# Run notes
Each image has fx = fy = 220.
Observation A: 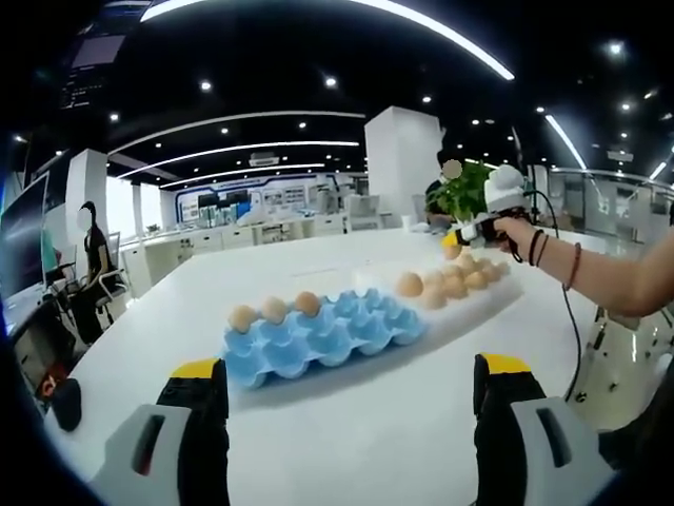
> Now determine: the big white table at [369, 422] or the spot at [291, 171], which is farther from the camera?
the spot at [291, 171]
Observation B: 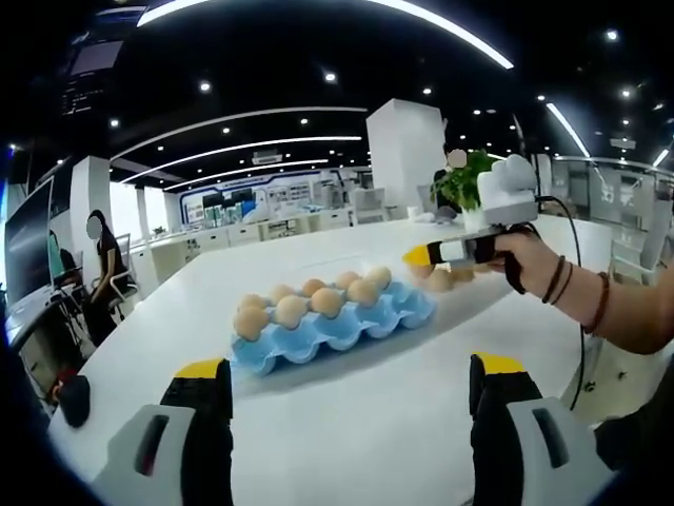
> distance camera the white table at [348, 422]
0.145 m
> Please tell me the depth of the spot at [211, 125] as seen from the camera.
3.344 m
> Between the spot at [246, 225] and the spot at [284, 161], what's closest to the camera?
the spot at [246, 225]
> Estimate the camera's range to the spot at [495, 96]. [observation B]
2.666 m
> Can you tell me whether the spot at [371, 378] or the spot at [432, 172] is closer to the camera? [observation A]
the spot at [371, 378]
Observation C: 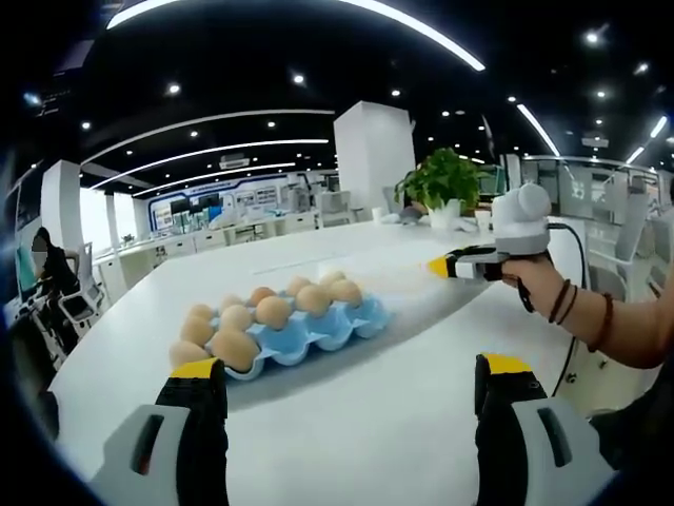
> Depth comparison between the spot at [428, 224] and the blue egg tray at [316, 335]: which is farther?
the spot at [428, 224]
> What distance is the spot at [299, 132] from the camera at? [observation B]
4.816 m
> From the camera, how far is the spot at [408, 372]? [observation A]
0.213 m
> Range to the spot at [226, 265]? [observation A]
0.731 m
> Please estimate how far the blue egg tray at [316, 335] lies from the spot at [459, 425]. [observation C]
0.151 m
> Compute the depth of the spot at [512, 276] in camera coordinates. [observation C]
0.222 m
